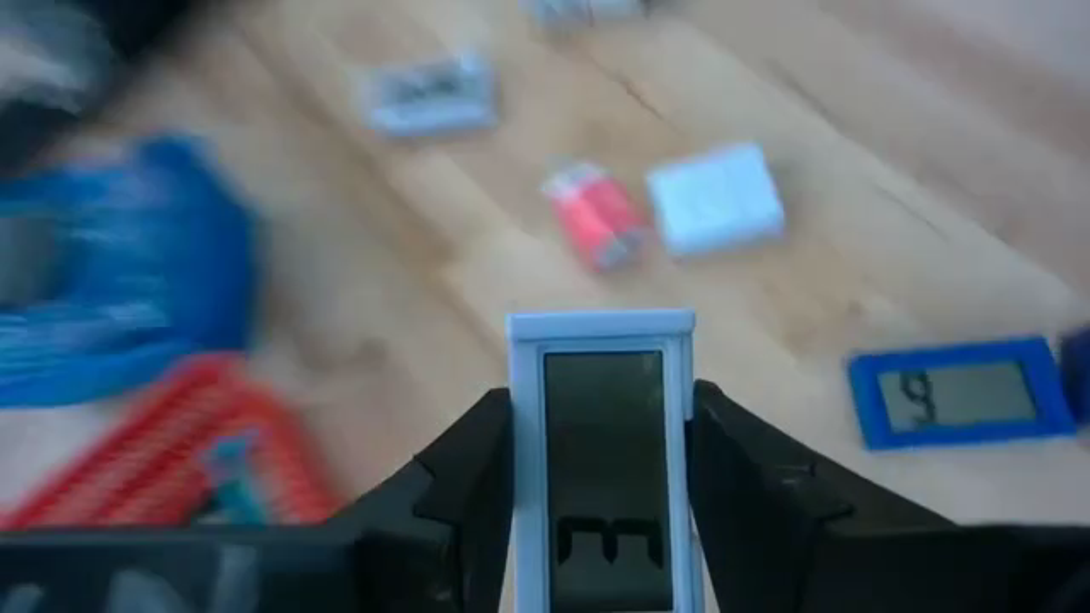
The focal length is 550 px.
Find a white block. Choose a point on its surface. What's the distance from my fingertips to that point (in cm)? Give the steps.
Where the fingertips would meet: at (601, 408), depth ≈ 11.0 cm
White block: at (712, 189), depth ≈ 22.7 cm
Forward = object depth − fingertip depth = 22.7 − 11.0 = 11.7 cm
Right of the fingertips ≈ 5.7 cm
Down from the fingertips ≈ -6.9 cm
Distance = √(forward² + right² + down²) = √(11.7² + 5.7² + (-6.9)²) = 14.7 cm
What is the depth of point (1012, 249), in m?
0.21
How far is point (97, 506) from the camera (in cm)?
24.1
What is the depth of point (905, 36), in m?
0.25
